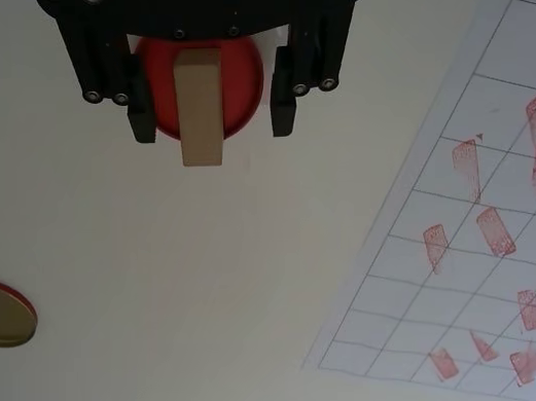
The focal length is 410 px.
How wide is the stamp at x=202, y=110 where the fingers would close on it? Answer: 2 cm
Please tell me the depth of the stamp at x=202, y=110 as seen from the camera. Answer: 17 cm
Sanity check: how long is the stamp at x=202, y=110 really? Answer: 5 cm
